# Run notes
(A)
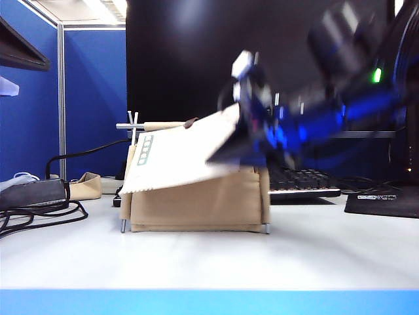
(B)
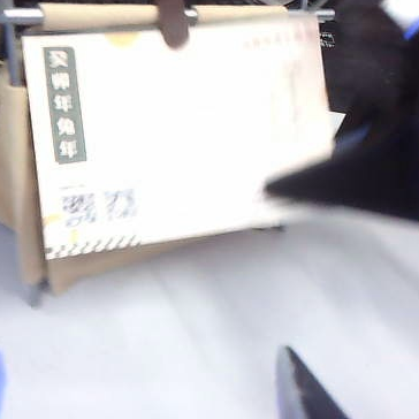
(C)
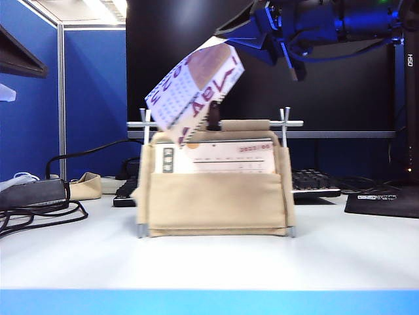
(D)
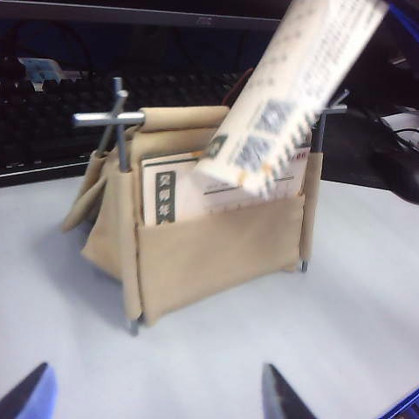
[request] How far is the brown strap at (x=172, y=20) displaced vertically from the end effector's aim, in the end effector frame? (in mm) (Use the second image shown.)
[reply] up 7 millimeters
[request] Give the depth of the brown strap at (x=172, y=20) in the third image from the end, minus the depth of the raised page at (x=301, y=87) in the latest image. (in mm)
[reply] 44 millimeters
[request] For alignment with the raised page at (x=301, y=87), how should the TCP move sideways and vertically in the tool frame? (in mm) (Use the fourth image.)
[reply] right 65 millimeters and up 34 millimeters
